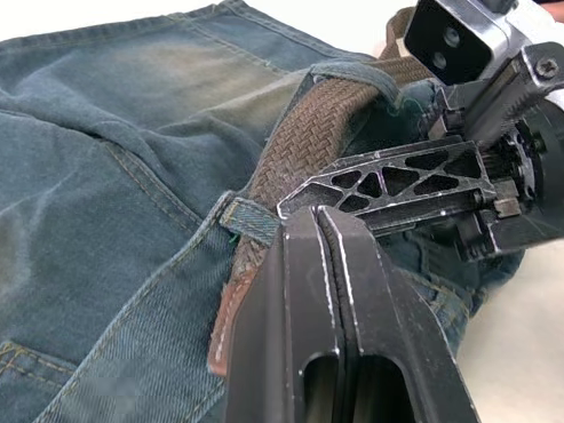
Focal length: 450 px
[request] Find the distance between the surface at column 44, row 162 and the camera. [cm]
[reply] 24.4
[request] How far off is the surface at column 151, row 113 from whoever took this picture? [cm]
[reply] 30.2
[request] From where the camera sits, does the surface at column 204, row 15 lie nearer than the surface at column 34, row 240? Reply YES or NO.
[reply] NO
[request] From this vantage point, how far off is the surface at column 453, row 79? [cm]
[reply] 18.4
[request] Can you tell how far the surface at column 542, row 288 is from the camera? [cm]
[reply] 21.6
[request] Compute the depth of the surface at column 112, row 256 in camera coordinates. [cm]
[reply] 20.1
